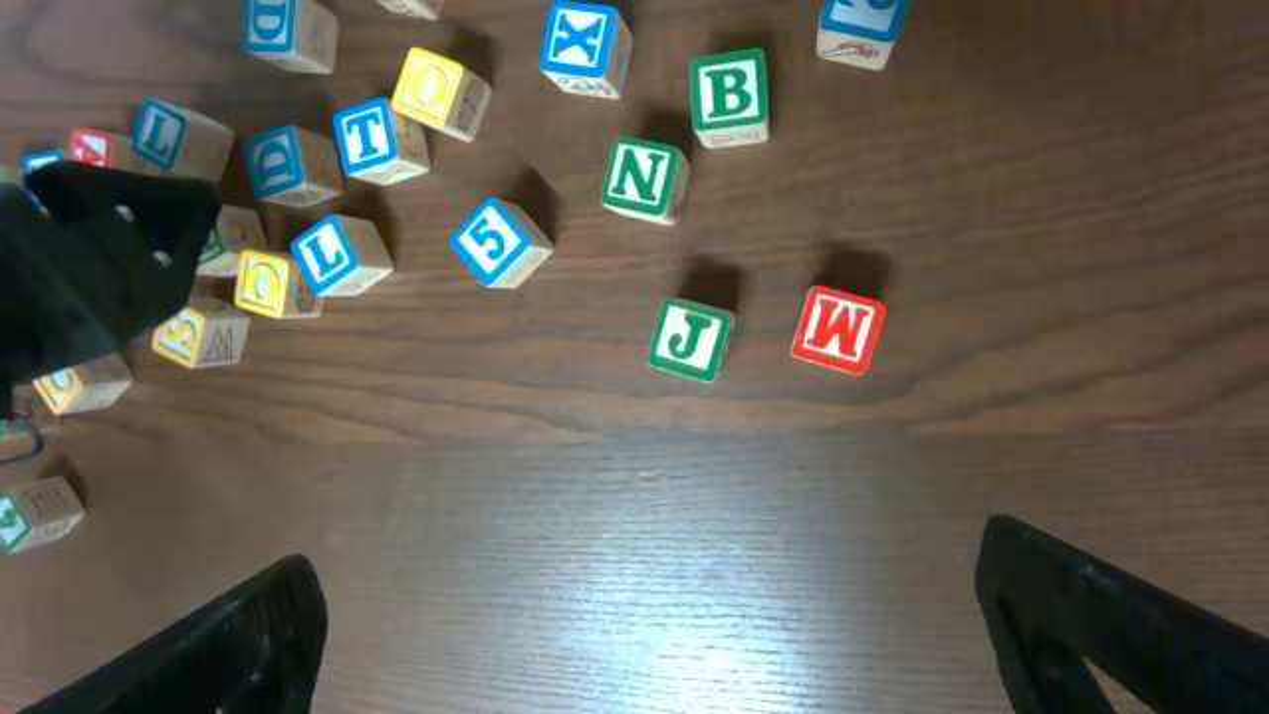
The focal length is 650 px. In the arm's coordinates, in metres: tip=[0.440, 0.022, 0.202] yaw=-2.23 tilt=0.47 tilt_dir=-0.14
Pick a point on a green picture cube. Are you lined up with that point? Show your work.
Green picture cube: pixel (694, 326)
Spot straight below the gripper: (738, 419)
Offset right in the image ≈ -0.016 m
Offset up in the image ≈ 0.042 m
Image right, in the arm's axes = (cos(yaw), sin(yaw)) = (cos(-2.23), sin(-2.23)) = (-0.612, -0.790)
Image up, in the arm's axes = (-sin(yaw), cos(yaw)) = (0.790, -0.612)
Move = offset right * image right + offset up * image up = -0.016 * (-0.612, -0.790) + 0.042 * (0.790, -0.612) = (0.043, -0.013) m
Goal = tip + move = (0.440, 0.022) + (0.043, -0.013) = (0.483, 0.009) m
Length of the move = sqrt(0.043^2 + (-0.013)^2) = 0.045 m
Lined up (within 0.02 m)? 0.045 >= 0.02, so no
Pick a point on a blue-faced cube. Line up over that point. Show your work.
Blue-faced cube: pixel (587, 40)
Spot straight below the gripper: (738, 419)
Offset right in the image ≈ -0.061 m
Offset up in the image ≈ 0.162 m
Image right, in the arm's axes = (cos(yaw), sin(yaw)) = (cos(-2.23), sin(-2.23)) = (-0.612, -0.790)
Image up, in the arm's axes = (-sin(yaw), cos(yaw)) = (0.790, -0.612)
Move = offset right * image right + offset up * image up = -0.061 * (-0.612, -0.790) + 0.162 * (0.790, -0.612) = (0.165, -0.051) m
Goal = tip + move = (0.440, 0.022) + (0.165, -0.051) = (0.605, -0.029) m
Length of the move = sqrt(0.165^2 + (-0.051)^2) = 0.173 m
Lined up before the move (within 0.02 m)? 0.173 >= 0.02, so no
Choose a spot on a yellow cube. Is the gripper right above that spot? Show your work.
Yellow cube: pixel (443, 96)
Spot straight below the gripper: (738, 419)
Offset right in the image ≈ -0.131 m
Offset up in the image ≈ 0.146 m
Image right, in the arm's axes = (cos(yaw), sin(yaw)) = (cos(-2.23), sin(-2.23)) = (-0.612, -0.790)
Image up, in the arm's axes = (-sin(yaw), cos(yaw)) = (0.790, -0.612)
Move = offset right * image right + offset up * image up = -0.131 * (-0.612, -0.790) + 0.146 * (0.790, -0.612) = (0.196, 0.014) m
Goal = tip + move = (0.440, 0.022) + (0.196, 0.014) = (0.636, 0.036) m
Length of the move = sqrt(0.196^2 + 0.014^2) = 0.196 m
Lined up (within 0.02 m)? 0.196 >= 0.02, so no
